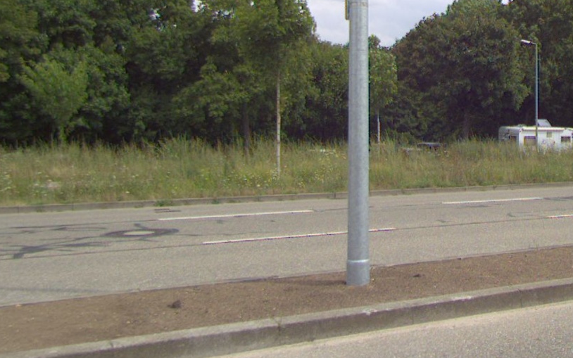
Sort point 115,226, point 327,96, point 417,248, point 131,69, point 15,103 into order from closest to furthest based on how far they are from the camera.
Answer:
point 417,248
point 115,226
point 15,103
point 131,69
point 327,96

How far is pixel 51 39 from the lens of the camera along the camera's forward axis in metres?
36.2

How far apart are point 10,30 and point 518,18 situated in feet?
112

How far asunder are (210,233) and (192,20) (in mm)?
30815

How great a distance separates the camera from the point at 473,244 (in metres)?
8.55

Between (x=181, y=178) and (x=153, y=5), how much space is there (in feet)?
83.6

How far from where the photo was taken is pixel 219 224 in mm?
11631

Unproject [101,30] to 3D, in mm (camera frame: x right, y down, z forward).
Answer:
(-9545, -7605, 38762)

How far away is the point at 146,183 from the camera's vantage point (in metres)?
17.7

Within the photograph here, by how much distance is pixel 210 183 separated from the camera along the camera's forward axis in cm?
1783

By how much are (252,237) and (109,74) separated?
3003 cm

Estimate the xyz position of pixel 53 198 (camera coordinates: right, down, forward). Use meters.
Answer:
(-4.89, 0.35, 16.37)

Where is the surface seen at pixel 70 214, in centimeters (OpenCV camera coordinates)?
(-386, 59, 1386)

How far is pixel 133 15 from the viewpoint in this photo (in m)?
39.5

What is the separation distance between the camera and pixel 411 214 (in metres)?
12.1

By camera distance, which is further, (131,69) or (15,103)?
(131,69)

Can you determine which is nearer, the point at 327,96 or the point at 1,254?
the point at 1,254

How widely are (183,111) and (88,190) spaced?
66.3 feet

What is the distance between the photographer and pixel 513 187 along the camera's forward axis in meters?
18.3

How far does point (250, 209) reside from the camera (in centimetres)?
1384

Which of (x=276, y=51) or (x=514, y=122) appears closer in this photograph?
(x=276, y=51)

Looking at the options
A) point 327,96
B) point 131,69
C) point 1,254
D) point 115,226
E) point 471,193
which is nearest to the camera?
point 1,254

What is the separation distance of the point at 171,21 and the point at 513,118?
21884mm
